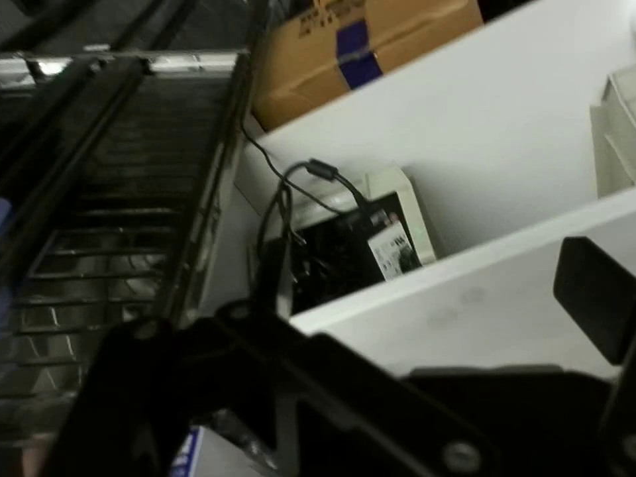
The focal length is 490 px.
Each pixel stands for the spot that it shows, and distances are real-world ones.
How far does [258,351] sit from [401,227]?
1.657ft

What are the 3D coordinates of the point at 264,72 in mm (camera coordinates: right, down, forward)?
(-85, -264, 782)

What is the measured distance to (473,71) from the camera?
564mm

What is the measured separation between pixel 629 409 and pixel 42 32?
1054mm

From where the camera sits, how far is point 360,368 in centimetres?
8.5

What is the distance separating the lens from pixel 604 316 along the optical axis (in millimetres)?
126

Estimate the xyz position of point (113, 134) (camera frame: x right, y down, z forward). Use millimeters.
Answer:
(-253, -129, 626)

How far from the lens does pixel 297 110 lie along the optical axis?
705 millimetres

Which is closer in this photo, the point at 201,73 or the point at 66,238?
the point at 66,238

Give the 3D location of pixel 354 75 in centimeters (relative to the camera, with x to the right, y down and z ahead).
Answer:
(5.1, -22.6, 67.0)

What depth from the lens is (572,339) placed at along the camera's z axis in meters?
0.34

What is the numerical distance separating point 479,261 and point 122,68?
63.5 cm

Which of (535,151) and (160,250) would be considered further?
(535,151)

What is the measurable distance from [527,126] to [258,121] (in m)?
0.37

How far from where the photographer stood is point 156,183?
52.8 cm

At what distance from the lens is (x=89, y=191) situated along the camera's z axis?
1.744 ft

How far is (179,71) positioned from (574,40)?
1.812 ft

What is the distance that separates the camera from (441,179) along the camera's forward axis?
2.152 feet

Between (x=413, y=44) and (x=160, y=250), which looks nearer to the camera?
(x=160, y=250)

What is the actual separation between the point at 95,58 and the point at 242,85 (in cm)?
24.0

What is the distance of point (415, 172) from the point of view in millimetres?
650
